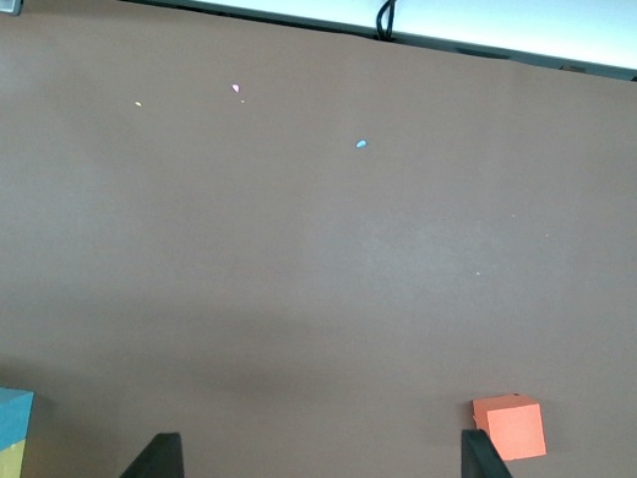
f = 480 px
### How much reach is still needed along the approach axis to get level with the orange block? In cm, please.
35.0 centimetres

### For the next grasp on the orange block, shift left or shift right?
right

